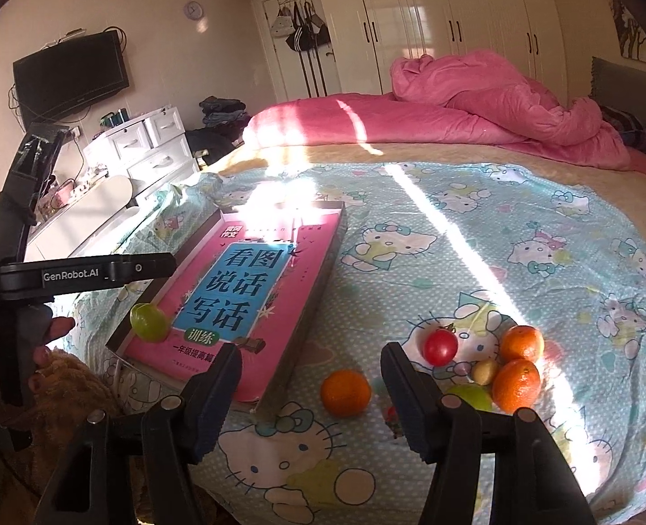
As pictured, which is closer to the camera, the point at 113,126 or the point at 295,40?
the point at 113,126

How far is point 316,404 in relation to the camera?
20.3 centimetres

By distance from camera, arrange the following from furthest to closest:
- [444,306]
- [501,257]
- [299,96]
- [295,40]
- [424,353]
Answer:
[299,96] → [295,40] → [501,257] → [444,306] → [424,353]

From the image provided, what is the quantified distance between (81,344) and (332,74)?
11.184ft

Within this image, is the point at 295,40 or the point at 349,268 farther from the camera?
the point at 295,40

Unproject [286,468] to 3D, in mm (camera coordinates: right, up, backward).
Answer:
(-26, -155, -164)

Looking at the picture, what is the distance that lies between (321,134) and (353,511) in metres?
0.868

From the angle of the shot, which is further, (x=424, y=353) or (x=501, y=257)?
(x=501, y=257)

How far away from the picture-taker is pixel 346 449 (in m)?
0.170

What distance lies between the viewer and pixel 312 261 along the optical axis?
1.098ft

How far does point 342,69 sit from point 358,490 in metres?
2.865

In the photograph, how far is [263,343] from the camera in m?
0.252

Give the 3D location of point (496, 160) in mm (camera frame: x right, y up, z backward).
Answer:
(422, 251, -538)

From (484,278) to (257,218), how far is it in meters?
0.342

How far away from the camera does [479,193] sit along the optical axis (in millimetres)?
418

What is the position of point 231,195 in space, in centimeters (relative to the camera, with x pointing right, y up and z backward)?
(-20.0, 14.9, -57.0)

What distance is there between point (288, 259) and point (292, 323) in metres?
0.104

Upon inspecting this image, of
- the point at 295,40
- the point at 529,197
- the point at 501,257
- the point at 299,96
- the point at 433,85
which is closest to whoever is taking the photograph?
the point at 501,257

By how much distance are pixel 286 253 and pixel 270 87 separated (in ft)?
11.187

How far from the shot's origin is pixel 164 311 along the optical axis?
31.0 centimetres

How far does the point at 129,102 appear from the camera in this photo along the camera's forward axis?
125.8 cm

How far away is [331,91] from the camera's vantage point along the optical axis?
285.5 cm

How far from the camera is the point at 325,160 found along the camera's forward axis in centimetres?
63.4
